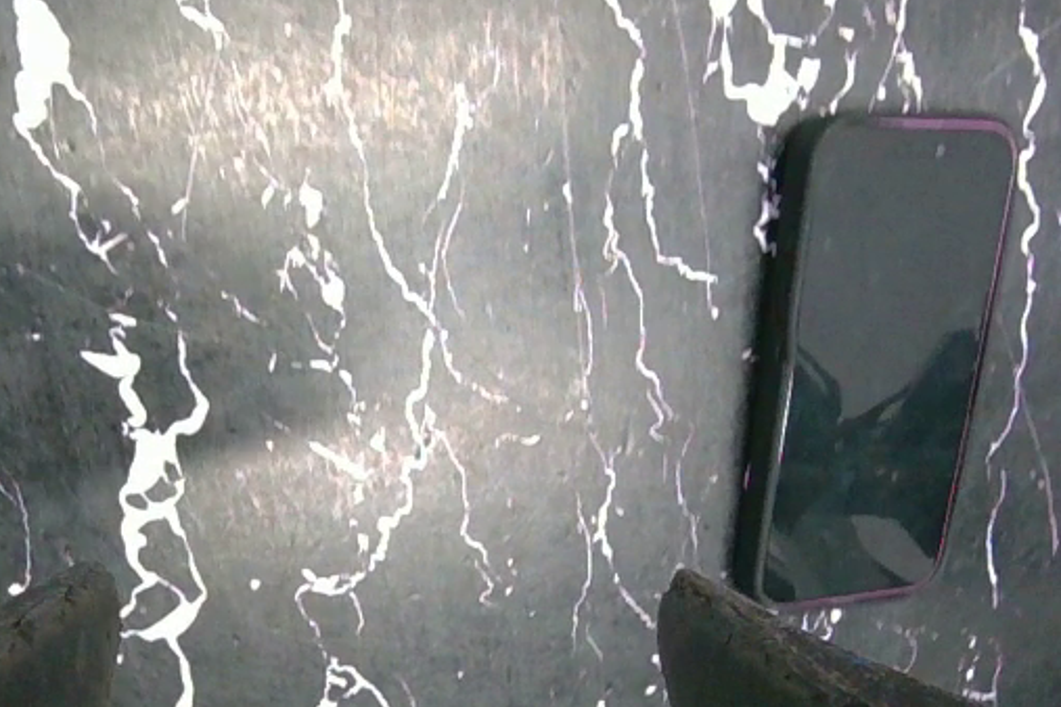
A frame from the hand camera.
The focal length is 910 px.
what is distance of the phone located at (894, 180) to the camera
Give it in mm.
253 millimetres
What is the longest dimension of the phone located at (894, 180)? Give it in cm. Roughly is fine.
15 centimetres
